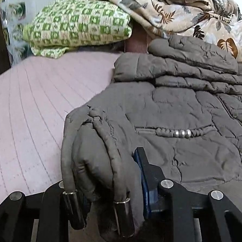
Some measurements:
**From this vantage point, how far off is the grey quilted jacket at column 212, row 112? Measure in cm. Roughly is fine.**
27

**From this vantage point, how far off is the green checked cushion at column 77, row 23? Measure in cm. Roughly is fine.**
59

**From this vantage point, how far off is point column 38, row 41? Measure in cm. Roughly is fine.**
65

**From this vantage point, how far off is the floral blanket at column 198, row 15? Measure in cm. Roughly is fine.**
61

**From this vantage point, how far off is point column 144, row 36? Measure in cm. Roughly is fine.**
67

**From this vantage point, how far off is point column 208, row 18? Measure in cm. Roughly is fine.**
61

